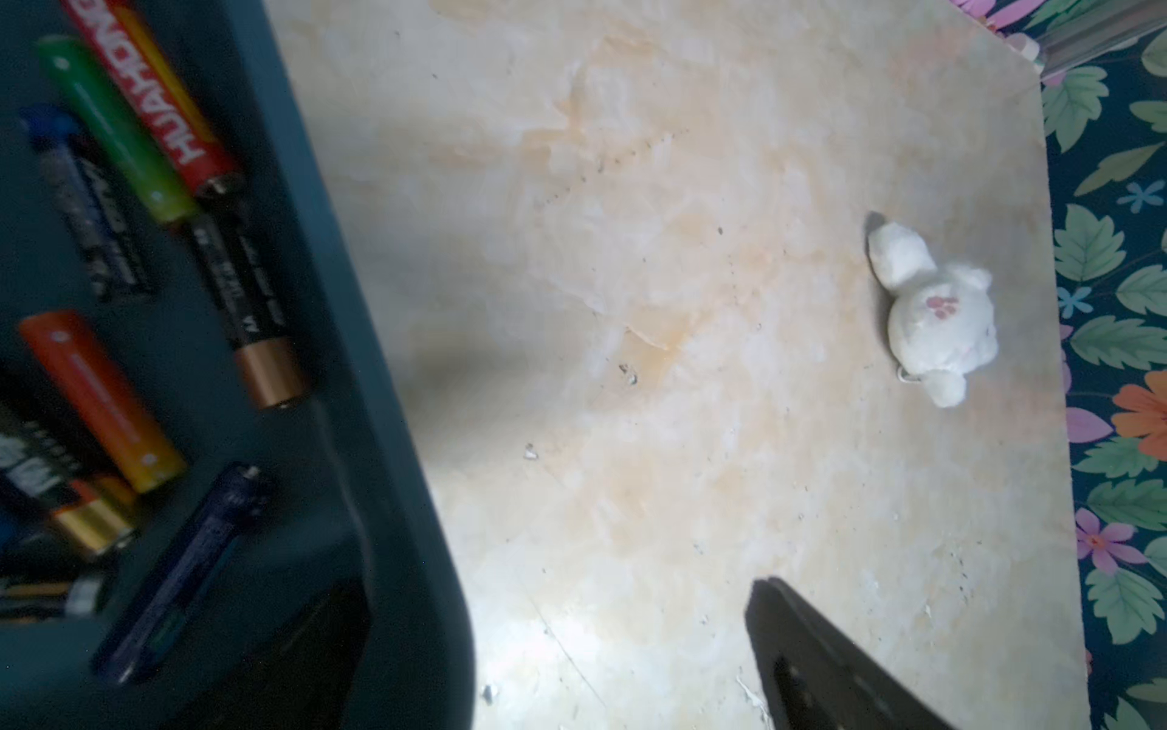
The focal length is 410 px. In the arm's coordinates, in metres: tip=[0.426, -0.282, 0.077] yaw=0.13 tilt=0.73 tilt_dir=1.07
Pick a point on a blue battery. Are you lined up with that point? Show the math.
Blue battery: at (143, 634)
Going straight down, the gripper lands at: (497, 531)
Error right in the picture ≈ -0.090 m
Error up in the picture ≈ -0.008 m
Picture right, in the arm's axes = (cos(yaw), sin(yaw)) = (cos(0.13), sin(0.13)) = (0.992, 0.130)
Picture up, in the arm's axes = (-sin(yaw), cos(yaw)) = (-0.130, 0.992)
Move = error right * picture right + error up * picture up = -0.090 * (0.992, 0.130) + (-0.008) * (-0.130, 0.992) = (-0.088, -0.020) m
Goal = tip + move = (0.426, -0.282) + (-0.088, -0.020) = (0.338, -0.302) m
Distance to move = sqrt((-0.088)^2 + (-0.020)^2) = 0.090 m
Lined up (within 0.02 m)? 0.090 >= 0.02, so no
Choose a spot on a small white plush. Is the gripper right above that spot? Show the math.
Small white plush: at (942, 330)
Going straight down, the gripper lands at: (497, 531)
Error right in the picture ≈ 0.254 m
Error up in the picture ≈ 0.082 m
Picture right, in the arm's axes = (cos(yaw), sin(yaw)) = (cos(0.13), sin(0.13)) = (0.992, 0.130)
Picture up, in the arm's axes = (-sin(yaw), cos(yaw)) = (-0.130, 0.992)
Move = error right * picture right + error up * picture up = 0.254 * (0.992, 0.130) + 0.082 * (-0.130, 0.992) = (0.241, 0.114) m
Goal = tip + move = (0.426, -0.282) + (0.241, 0.114) = (0.667, -0.168) m
Distance to move = sqrt(0.241^2 + 0.114^2) = 0.267 m
Lined up (within 0.02 m)? 0.267 >= 0.02, so no
